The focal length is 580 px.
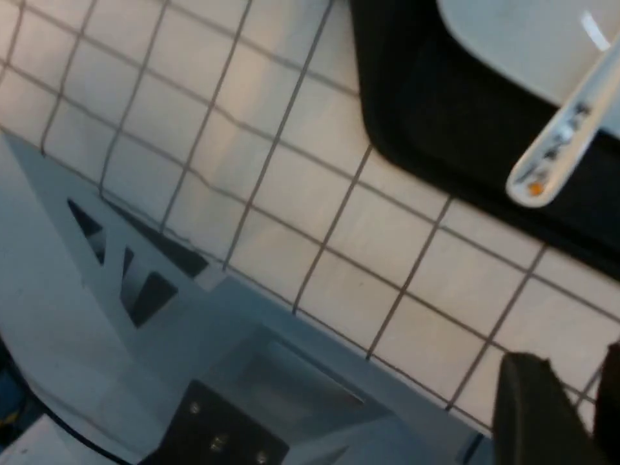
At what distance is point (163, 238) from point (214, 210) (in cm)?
4.6

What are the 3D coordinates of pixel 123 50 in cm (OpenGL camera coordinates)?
(-10.9, 10.7, -35.8)

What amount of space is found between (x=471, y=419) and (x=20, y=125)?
33.7cm

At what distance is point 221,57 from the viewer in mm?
330

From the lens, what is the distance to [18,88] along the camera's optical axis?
1.311 ft

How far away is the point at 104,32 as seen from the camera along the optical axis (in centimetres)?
36.3

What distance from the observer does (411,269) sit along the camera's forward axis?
0.299m

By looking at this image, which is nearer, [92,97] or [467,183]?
[467,183]

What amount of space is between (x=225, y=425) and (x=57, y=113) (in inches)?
8.76

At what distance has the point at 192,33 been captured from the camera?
0.336 metres

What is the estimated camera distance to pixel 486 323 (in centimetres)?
28.6

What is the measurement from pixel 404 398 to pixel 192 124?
7.68 inches

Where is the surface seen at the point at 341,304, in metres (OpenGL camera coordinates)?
(0.017, -0.040, -0.320)

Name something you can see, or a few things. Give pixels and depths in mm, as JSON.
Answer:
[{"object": "tablecloth", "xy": [292, 194], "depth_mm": 322}, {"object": "tray", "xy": [447, 129], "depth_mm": 280}]

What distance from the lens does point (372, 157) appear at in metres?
0.300

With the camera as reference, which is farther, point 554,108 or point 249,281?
point 249,281

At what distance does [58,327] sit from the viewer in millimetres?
435

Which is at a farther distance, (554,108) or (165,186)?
(165,186)
